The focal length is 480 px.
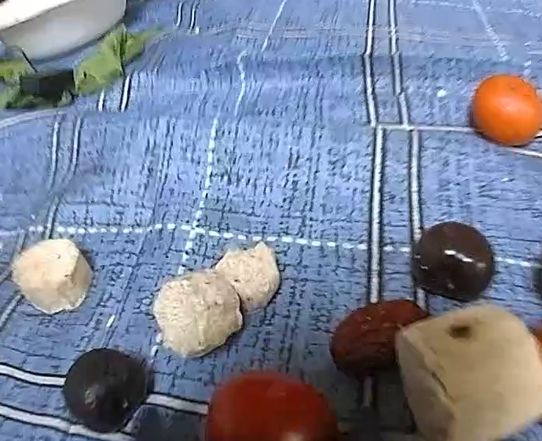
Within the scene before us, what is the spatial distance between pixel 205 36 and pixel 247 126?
0.148 meters

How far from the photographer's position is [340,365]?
0.133 m

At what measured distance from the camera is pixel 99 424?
12.4 cm

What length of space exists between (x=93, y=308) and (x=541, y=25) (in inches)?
14.08

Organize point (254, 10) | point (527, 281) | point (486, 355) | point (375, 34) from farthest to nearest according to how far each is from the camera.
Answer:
point (254, 10) > point (375, 34) > point (527, 281) > point (486, 355)

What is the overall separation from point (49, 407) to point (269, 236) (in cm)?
9.9

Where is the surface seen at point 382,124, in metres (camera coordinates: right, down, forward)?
(0.052, -0.046, 0.220)

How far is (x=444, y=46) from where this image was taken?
28.3cm

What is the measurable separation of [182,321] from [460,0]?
1.146 ft

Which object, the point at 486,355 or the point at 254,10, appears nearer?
the point at 486,355

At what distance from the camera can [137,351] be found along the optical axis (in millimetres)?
148

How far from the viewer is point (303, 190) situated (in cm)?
19.3

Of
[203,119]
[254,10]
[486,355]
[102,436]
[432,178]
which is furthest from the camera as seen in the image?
[254,10]

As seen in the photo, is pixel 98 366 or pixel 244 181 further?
pixel 244 181

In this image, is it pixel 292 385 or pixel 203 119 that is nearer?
pixel 292 385

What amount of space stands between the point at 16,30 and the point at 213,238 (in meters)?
0.286

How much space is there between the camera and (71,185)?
8.41 inches

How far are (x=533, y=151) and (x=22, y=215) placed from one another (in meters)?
0.240

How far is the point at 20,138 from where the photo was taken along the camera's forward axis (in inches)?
9.52

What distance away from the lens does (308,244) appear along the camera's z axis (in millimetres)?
173

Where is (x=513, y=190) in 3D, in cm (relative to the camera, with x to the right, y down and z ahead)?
(9.9, -1.5, 18.1)

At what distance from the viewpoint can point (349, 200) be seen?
0.186 meters

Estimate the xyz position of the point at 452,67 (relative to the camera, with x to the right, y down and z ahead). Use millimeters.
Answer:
(103, -91, 257)
